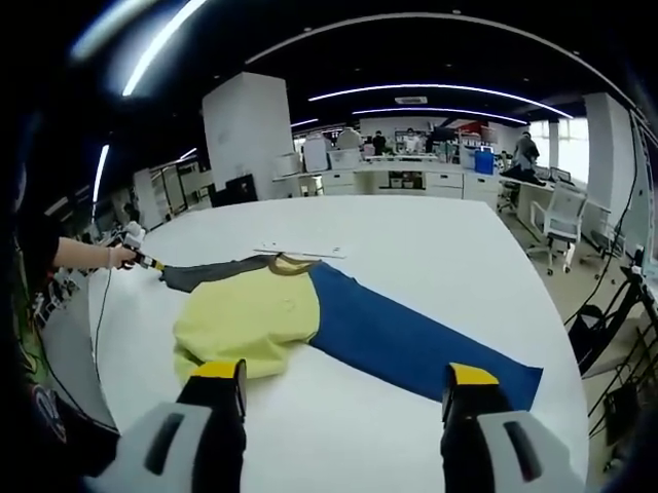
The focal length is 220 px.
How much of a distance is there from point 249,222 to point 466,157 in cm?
250.4

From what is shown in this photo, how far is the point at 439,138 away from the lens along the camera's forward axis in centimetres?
447.8

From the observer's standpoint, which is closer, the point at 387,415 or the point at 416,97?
the point at 387,415

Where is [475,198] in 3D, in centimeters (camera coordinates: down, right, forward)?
(-63.7, 133.2, 179.1)

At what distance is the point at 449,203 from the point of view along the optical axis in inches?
31.39

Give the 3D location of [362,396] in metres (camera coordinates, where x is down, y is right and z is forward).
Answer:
(0.147, 0.023, 0.204)

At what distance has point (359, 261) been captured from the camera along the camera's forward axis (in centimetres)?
46.3

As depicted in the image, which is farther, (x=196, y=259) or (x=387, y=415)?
(x=196, y=259)

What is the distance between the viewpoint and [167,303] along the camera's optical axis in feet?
1.288

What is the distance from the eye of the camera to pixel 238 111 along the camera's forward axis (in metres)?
2.105

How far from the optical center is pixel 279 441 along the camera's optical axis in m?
0.160

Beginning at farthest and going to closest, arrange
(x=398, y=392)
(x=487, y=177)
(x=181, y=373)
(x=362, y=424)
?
(x=487, y=177) > (x=181, y=373) > (x=398, y=392) > (x=362, y=424)

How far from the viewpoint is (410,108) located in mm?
4657

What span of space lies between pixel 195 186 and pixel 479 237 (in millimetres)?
6224

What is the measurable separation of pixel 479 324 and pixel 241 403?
12.30 inches

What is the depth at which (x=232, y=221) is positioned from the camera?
36.98 inches

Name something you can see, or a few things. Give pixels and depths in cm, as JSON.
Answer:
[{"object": "white table", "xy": [411, 247], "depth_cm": 49.4}]

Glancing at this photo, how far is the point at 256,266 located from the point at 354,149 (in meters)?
2.169
